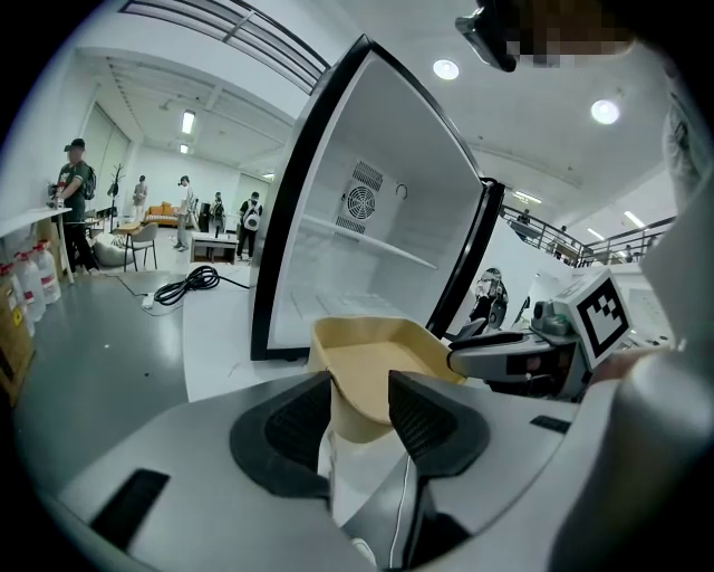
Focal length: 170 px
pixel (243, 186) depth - 355.9 cm
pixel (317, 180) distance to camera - 33.2 cm
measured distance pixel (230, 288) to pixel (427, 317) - 52.8 cm
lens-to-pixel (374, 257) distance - 51.0 cm
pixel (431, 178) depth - 39.0 cm
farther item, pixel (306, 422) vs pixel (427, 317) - pixel (427, 317)
